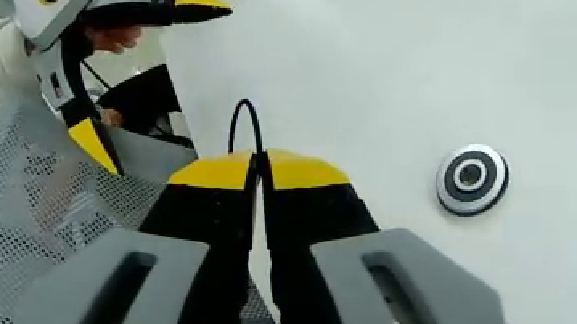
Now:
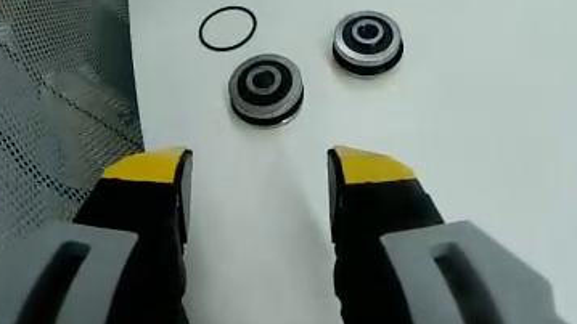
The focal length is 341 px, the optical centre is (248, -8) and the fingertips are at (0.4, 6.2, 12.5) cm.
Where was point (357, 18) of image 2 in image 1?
[455, 160]
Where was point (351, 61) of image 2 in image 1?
[461, 211]
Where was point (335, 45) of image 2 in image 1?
[440, 196]
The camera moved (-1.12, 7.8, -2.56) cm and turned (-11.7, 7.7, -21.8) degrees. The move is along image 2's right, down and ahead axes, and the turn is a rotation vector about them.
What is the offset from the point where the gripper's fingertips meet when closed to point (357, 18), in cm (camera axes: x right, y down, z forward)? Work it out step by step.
Same point in image 1: (455, 160)
Lens distortion: too large to triangulate
Estimated depth ≈ 20.8 cm
Right of the camera ≈ 6.9 cm
Down from the camera ≈ 1.7 cm
Offset = (right, down, depth) - fingertips = (6.9, 1.7, 20.8) - (0.4, 6.2, 12.5) = (6.5, -4.5, 8.3) cm
Between the fingers? no
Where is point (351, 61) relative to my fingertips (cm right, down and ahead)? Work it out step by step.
Same point in image 1: (461, 211)
Lens distortion: too large to triangulate
Estimated depth ≈ 18.9 cm
Right of the camera ≈ 5.9 cm
Down from the camera ≈ 4.0 cm
Offset = (right, down, depth) - fingertips = (5.9, 4.0, 18.9) - (0.4, 6.2, 12.5) = (5.5, -2.2, 6.4) cm
Between the fingers? no
